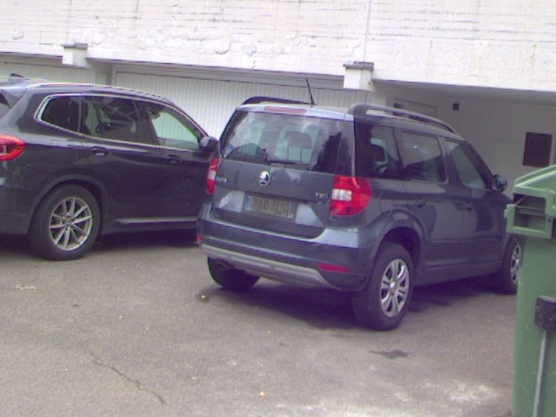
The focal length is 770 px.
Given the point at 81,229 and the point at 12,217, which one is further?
the point at 81,229

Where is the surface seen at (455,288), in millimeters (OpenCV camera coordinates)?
(1887, 817, 8079)

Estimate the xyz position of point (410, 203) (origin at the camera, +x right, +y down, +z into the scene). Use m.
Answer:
(1.05, -0.04, 6.03)

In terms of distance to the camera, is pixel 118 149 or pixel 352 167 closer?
pixel 352 167

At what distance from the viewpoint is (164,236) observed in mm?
9677

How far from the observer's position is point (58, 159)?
720 centimetres

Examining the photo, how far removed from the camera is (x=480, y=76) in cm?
894

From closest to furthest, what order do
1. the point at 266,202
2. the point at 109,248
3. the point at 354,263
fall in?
the point at 354,263, the point at 266,202, the point at 109,248

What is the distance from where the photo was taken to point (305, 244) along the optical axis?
5.66m

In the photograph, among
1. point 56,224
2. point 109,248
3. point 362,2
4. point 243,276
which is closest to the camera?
point 243,276

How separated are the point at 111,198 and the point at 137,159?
494mm

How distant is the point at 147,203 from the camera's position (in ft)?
26.7

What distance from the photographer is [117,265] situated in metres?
7.62

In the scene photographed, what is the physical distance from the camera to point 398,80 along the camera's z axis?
9567 millimetres

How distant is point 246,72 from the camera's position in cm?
1141

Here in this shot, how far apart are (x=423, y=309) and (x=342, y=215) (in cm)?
174

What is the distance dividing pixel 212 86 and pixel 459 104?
12.6 feet

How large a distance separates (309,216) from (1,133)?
3029mm

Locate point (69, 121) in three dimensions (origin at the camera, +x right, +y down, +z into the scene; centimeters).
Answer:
(-197, -80, 744)

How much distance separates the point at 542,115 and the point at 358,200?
6.21 metres

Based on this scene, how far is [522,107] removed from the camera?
35.8 ft

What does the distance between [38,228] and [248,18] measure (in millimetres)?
4939

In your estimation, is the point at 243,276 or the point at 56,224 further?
the point at 56,224
